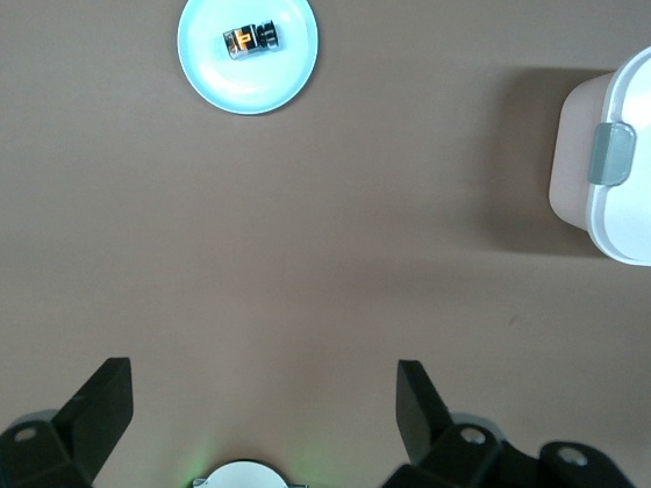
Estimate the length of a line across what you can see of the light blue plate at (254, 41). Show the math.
Real size ~ 18.5 cm
Edge pixels: (178, 41), (317, 41)
Size in the image = 317 - 178 = 139 px
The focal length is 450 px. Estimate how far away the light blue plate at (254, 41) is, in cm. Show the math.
Distance from the camera = focal length * real size / size in the image = 450 * 18.5 / 139 = 59.9 cm
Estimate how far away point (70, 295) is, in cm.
67.6
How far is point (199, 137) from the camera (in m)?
0.63
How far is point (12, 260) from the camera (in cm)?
66.8
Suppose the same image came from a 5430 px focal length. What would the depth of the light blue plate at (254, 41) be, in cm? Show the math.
Distance from the camera = focal length * real size / size in the image = 5430 * 18.5 / 139 = 722.7 cm
